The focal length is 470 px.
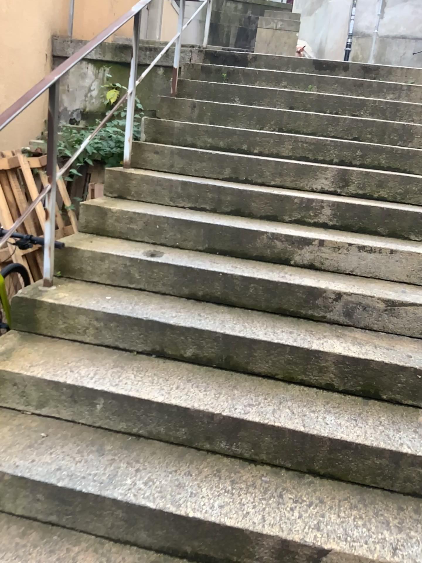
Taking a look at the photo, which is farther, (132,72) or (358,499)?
(132,72)

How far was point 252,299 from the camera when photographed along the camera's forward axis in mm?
2193

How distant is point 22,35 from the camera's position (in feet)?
13.1

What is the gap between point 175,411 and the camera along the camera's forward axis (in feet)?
5.60

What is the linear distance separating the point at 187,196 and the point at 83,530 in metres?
1.84

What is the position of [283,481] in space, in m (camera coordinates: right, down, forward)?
(0.25, 0.70, 1.60)

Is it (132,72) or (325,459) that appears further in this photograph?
(132,72)

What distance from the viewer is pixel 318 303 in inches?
84.6

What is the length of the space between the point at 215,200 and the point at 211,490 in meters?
1.69

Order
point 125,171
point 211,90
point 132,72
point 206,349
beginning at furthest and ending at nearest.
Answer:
point 211,90, point 132,72, point 125,171, point 206,349

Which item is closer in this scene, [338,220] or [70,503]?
[70,503]

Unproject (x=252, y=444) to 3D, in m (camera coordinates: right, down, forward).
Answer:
(0.15, 0.60, 1.67)

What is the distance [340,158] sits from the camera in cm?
312

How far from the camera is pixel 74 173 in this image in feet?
12.8

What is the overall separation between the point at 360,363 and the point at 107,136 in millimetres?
2774

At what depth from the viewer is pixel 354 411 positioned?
5.80ft

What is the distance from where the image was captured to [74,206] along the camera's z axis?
8.70ft

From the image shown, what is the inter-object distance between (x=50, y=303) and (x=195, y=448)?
0.89 m

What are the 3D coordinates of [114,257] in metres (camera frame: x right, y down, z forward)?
(-0.46, -0.09, 2.28)

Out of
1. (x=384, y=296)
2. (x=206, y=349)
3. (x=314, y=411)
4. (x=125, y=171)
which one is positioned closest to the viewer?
(x=314, y=411)

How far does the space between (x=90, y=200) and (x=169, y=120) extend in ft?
3.49

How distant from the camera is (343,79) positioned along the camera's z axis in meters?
3.95

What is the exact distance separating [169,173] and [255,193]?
0.61 meters
